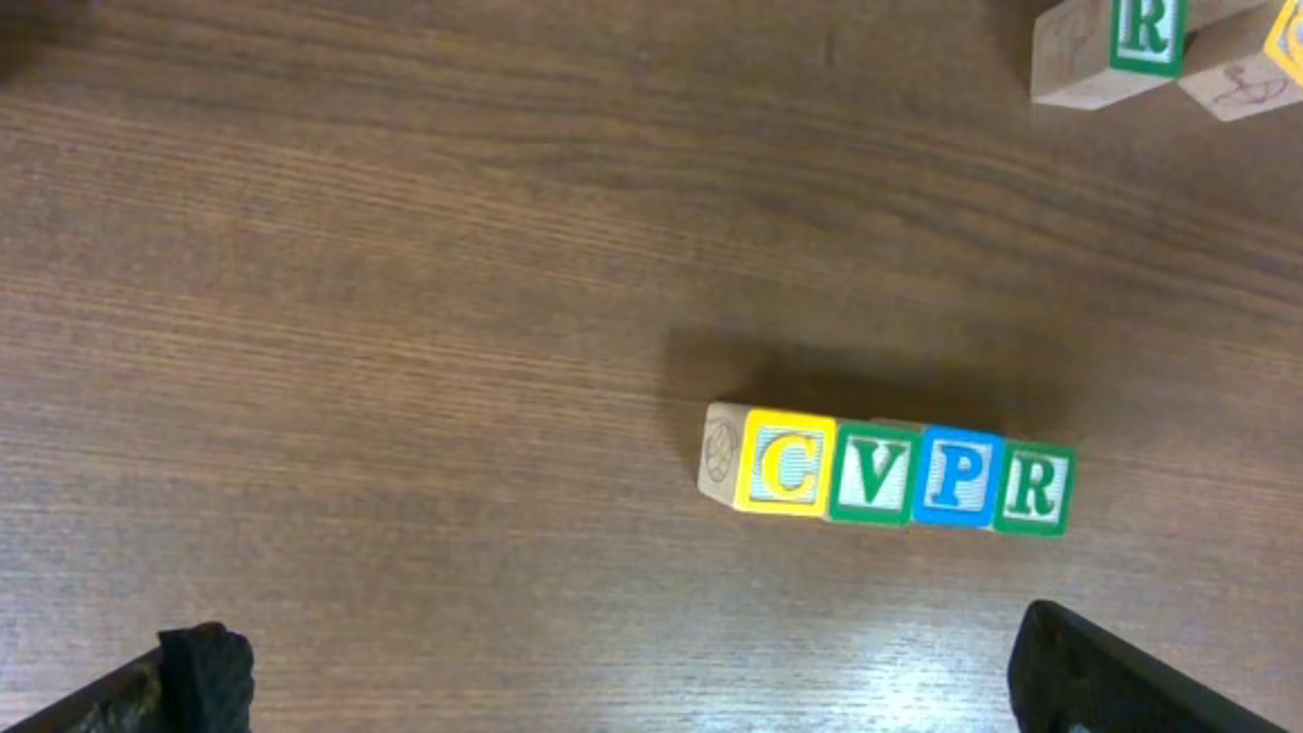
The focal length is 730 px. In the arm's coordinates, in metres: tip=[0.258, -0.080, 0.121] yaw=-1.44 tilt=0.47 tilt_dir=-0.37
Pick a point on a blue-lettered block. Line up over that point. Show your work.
Blue-lettered block: at (958, 480)
Where the gripper would land: (502, 495)
Gap right in the picture ≈ 0.139 m
Gap up in the picture ≈ 0.005 m
Picture right, in the arm's axes = (cos(yaw), sin(yaw)) = (cos(-1.44), sin(-1.44)) = (0.130, -0.991)
Picture up, in the arm's axes = (-sin(yaw), cos(yaw)) = (0.991, 0.130)
Move = gap right × picture right + gap up × picture up = 0.139 × (0.130, -0.991) + 0.005 × (0.991, 0.130) = (0.023, -0.137) m
New position = tip + move = (0.258, -0.080) + (0.023, -0.137) = (0.281, -0.217) m
Distance to move = √(0.023² + (-0.137)²) = 0.139 m
Lined up to begin with (within 0.02 m)? 0.139 ≥ 0.02, so no
